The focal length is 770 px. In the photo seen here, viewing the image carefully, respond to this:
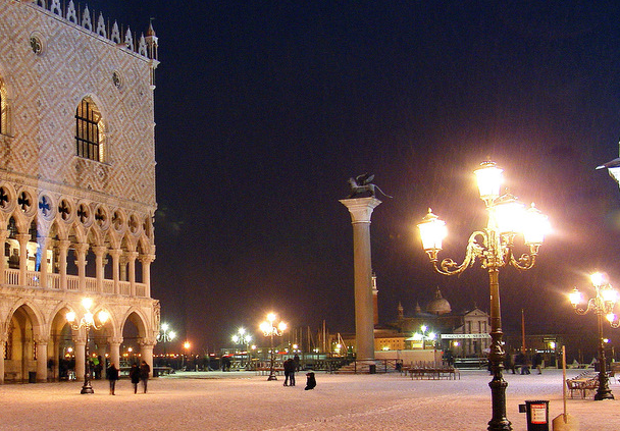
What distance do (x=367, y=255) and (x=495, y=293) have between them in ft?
103

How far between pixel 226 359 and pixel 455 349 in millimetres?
26964

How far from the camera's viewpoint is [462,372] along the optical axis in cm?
4495

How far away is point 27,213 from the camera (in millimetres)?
33109

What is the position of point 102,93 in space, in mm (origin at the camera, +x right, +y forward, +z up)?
(-10461, 38577, 6170)

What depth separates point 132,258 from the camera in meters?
39.2

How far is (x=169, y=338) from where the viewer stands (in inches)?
2820

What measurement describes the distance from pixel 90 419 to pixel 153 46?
3149 centimetres

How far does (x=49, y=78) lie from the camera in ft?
117

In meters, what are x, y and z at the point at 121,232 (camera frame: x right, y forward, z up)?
(-9.48, 38.27, -0.86)

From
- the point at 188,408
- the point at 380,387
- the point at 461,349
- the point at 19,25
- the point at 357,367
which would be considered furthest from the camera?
the point at 461,349

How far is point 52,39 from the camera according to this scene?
36221 millimetres

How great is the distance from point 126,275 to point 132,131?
7743 mm

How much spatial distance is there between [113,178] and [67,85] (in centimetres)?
505

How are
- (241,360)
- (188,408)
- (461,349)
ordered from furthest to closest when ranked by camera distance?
(461,349)
(241,360)
(188,408)

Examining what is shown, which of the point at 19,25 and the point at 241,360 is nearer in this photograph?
the point at 19,25

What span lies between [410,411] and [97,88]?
27174mm

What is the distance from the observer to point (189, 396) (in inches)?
867

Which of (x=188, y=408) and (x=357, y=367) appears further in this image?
(x=357, y=367)

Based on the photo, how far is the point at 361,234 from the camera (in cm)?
4019

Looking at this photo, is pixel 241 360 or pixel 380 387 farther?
pixel 241 360

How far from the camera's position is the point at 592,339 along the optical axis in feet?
260

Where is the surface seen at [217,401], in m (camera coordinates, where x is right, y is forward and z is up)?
(-2.40, 19.79, -4.87)
